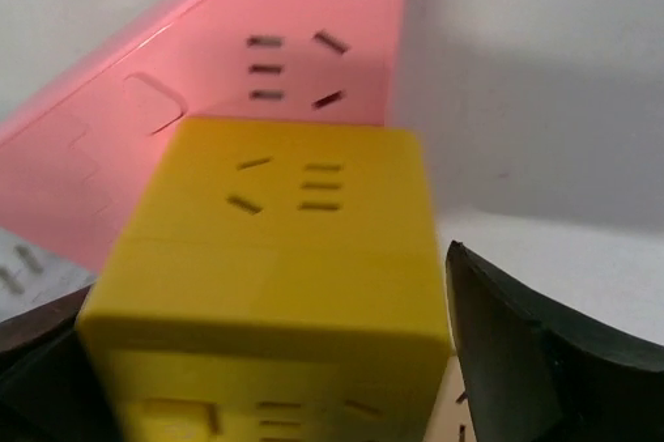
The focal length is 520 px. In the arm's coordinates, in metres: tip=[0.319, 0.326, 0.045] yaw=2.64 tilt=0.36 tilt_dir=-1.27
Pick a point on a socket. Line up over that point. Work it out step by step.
Socket: at (139, 130)
Going straight down, the gripper lands at: (313, 256)
Gap right in the image: about -0.039 m
Gap up in the image: about 0.042 m
Image right, in the arm's axes = (cos(yaw), sin(yaw)) = (cos(2.64), sin(2.64)) = (-0.877, 0.481)
Image up, in the arm's axes = (-sin(yaw), cos(yaw)) = (-0.481, -0.877)
Move = gap right * image right + gap up * image up = -0.039 * (-0.877, 0.481) + 0.042 * (-0.481, -0.877) = (0.014, -0.056) m
New position = tip + move = (0.319, 0.326) + (0.014, -0.056) = (0.333, 0.270) m
Length of the move = sqrt(0.014^2 + (-0.056)^2) = 0.058 m
Already lined up (within 0.02 m)? 0.058 >= 0.02, so no
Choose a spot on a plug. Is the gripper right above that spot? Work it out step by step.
Plug: at (282, 247)
Going straight down, the gripper lands at: (313, 256)
Gap right in the image: about 0.009 m, ignoring height (the point only appears left of the landing spot because of the viewpoint)
Gap up in the image: about 0.042 m
Image right, in the arm's axes = (cos(yaw), sin(yaw)) = (cos(2.64), sin(2.64)) = (-0.877, 0.481)
Image up, in the arm's axes = (-sin(yaw), cos(yaw)) = (-0.481, -0.877)
Move = gap right * image right + gap up * image up = 0.009 * (-0.877, 0.481) + 0.042 * (-0.481, -0.877) = (-0.028, -0.033) m
New position = tip + move = (0.319, 0.326) + (-0.028, -0.033) = (0.291, 0.293) m
Length of the move = sqrt((-0.028)^2 + (-0.033)^2) = 0.043 m
Lined up (within 0.02 m)? 0.043 >= 0.02, so no
